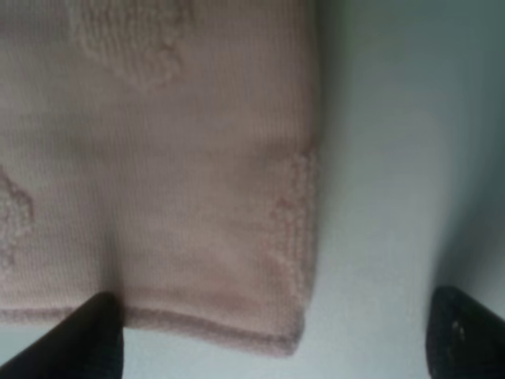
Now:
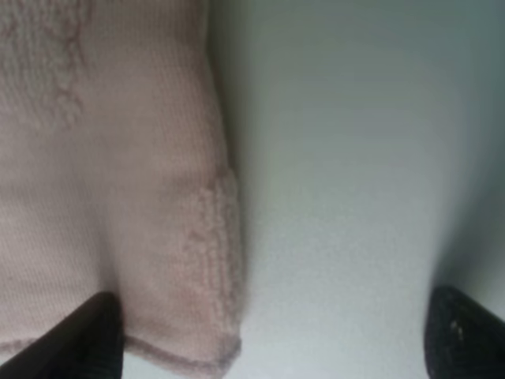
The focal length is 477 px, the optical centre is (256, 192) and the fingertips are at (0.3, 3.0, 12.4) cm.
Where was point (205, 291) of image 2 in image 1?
[287, 261]
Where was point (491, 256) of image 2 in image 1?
out of view
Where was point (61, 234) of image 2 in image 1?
[135, 198]
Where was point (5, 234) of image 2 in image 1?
[77, 193]
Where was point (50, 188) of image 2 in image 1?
[132, 148]
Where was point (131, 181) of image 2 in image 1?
[220, 145]
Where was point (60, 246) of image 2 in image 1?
[132, 211]
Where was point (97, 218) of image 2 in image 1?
[176, 183]
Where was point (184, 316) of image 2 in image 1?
[263, 287]
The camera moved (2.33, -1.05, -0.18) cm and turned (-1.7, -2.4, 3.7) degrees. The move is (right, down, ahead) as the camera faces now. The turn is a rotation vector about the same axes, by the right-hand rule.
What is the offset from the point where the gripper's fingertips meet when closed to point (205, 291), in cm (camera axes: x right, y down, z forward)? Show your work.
In image 1: (287, 261)
Lens distortion: small
Corrected for the turn = (287, 261) rotated by (1.7, 2.4, -3.7) degrees = (311, 244)
Shift in x = 311 - 205 = 106 px
Pixels from centre = 311 - 256 = 55 px
Depth = (focal length * move right - pixels from centre * move ahead) / shift = (477 * 2.33 - 55 * (-0.18)) / 106 = (1111.41 - (-9.9)) / 106 = 1121.31 / 106 = 10.6 cm
Right of the camera = (x - centre x) * depth / focal length = (205 - 256) * 10.6 / 477 = -1.1 cm
Down from the camera = (y - centre y) * depth / focal length = (291 - 192) * 10.6 / 477 = 2.2 cm
From the fingertips = (right, down, depth) - fingertips = (-1.1, 2.2, 10.6) - (0.3, 3.0, 12.4) = (-1.4, -0.8, -1.8) cm
If I closed now, would that point be between the fingertips? maybe
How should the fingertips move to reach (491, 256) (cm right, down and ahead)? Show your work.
In image 1: out of view, so can't triangulate
Estimated depth ≈ 11.2 cm
Right of the camera = (x - centre x) * depth / focal length = (491 - 256) * 11.2 / 477 = 5.5 cm
Down from the camera = (y - centre y) * depth / focal length = (256 - 192) * 11.2 / 477 = 1.5 cm
From the fingertips = (right, down, depth) - fingertips = (5.5, 1.5, 11.2) - (0.3, 3.0, 12.4) = (5.2, -1.5, -1.2) cm
If I closed now, would that point be between the fingertips? no
